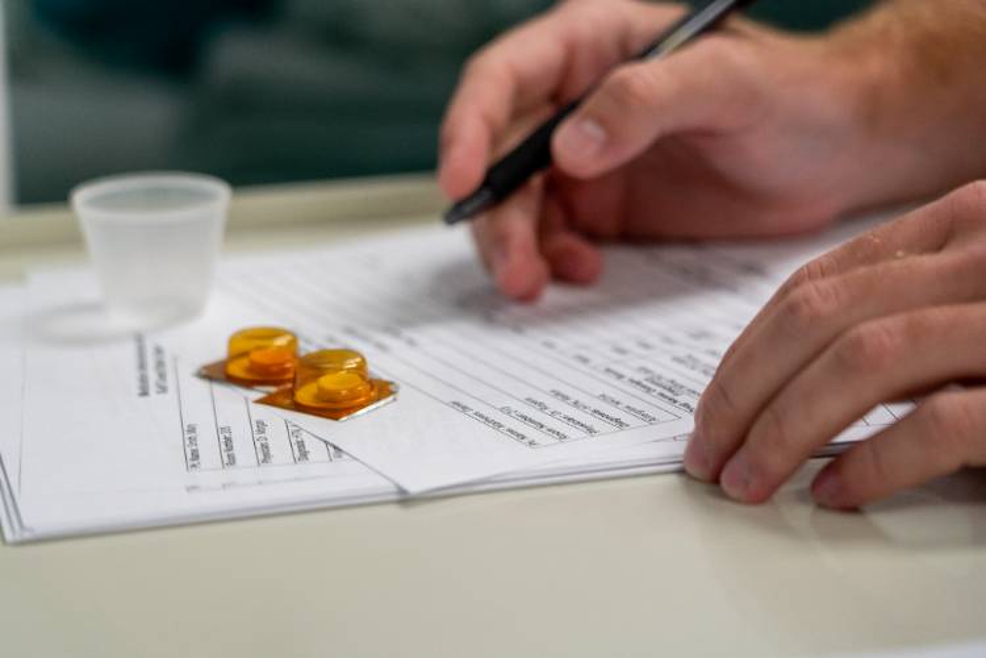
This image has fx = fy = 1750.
Input: Please work out how wide the clear measuring cup near 153,242 is. Roughly is fine.
Output: Somewhere near 35 mm.
